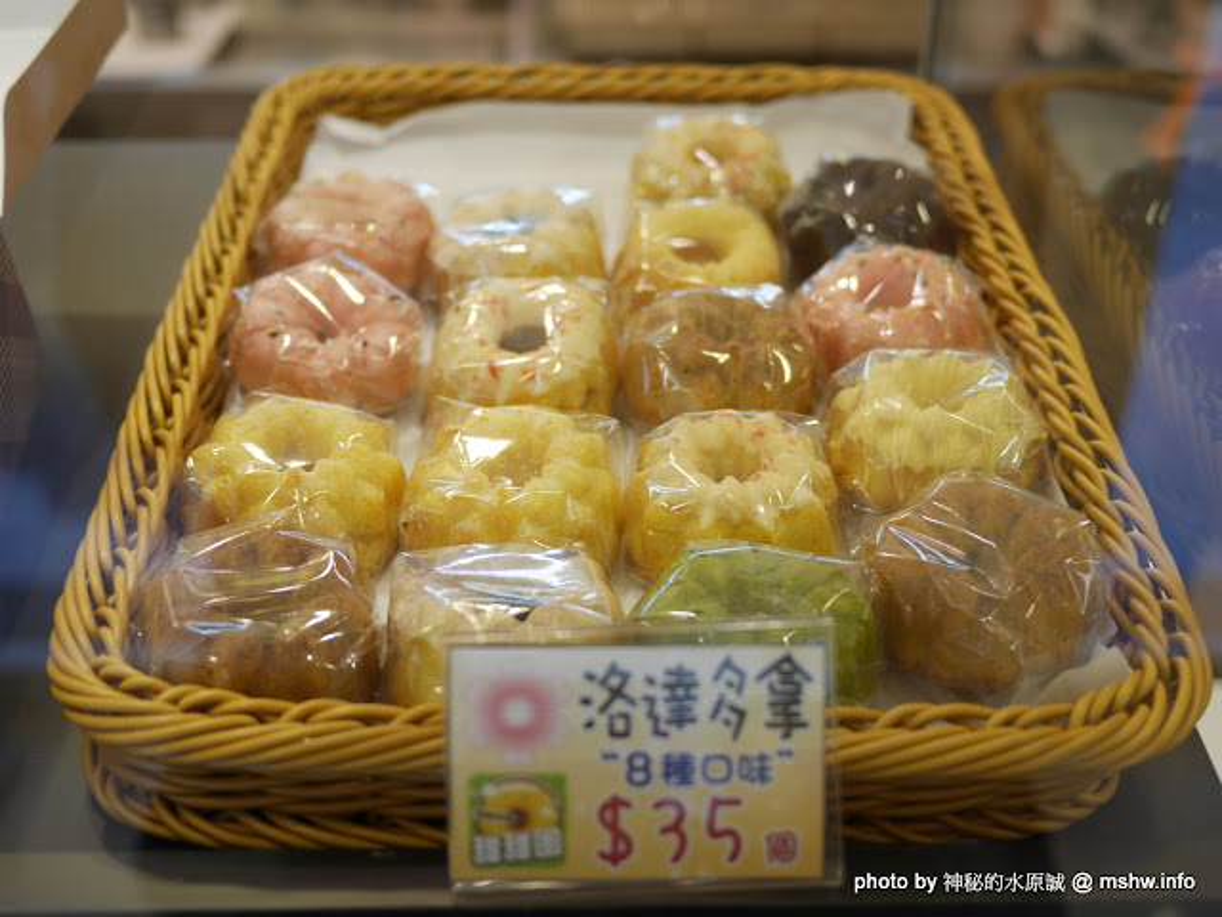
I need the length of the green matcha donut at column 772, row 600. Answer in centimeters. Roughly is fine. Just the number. 7
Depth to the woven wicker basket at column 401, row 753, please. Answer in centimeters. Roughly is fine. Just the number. 50
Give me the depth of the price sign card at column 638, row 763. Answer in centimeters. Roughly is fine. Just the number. 47
